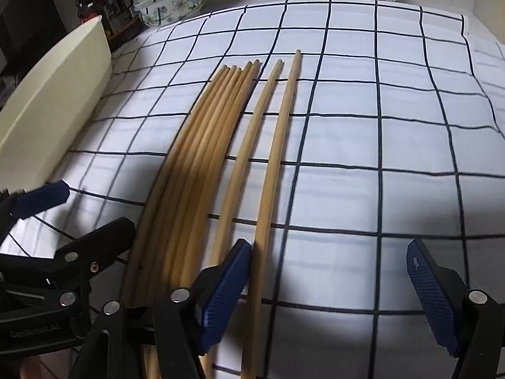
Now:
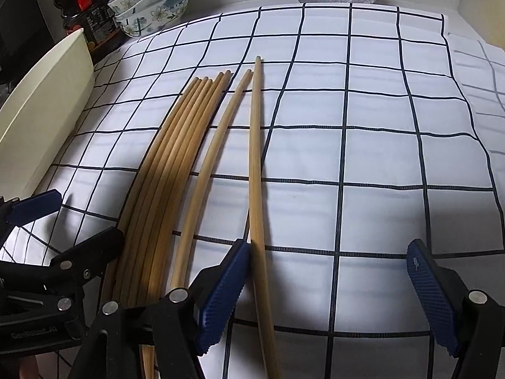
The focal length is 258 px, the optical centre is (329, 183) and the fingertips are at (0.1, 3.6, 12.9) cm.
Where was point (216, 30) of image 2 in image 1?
[242, 21]
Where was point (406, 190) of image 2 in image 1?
[440, 176]
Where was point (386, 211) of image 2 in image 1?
[423, 195]
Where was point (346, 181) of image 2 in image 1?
[384, 167]
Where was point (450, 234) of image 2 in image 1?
[481, 217]
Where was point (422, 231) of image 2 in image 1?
[456, 214]
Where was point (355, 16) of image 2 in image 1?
[381, 13]
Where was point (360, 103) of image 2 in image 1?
[391, 95]
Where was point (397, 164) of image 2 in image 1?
[430, 152]
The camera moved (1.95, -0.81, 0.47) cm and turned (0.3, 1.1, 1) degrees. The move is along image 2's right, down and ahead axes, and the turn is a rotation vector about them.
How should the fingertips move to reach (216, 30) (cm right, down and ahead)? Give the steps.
Match in image 1: (242, 21)
Lens distortion: too large to triangulate
Depth by eye ≈ 21.8 cm
Right of the camera ≈ -11.9 cm
Down from the camera ≈ -16.1 cm
From the fingertips = (right, down, depth) - fingertips = (-11.9, -16.1, 21.8) - (0.1, 3.6, 12.9) = (-12.0, -19.7, 8.9) cm
Would the fingertips close on that exact spot? no
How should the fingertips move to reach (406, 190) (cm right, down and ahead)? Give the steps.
Match in image 1: (440, 176)
Lens distortion: too large to triangulate
Depth by eye ≈ 13.7 cm
Right of the camera = (x - centre x) * depth / focal length = (406 - 329) * 13.7 / 258 = 4.1 cm
Down from the camera = (y - centre y) * depth / focal length = (190 - 183) * 13.7 / 258 = 0.4 cm
From the fingertips = (right, down, depth) - fingertips = (4.1, 0.4, 13.7) - (0.1, 3.6, 12.9) = (4.0, -3.2, 0.8) cm
Would the fingertips close on that exact spot? no
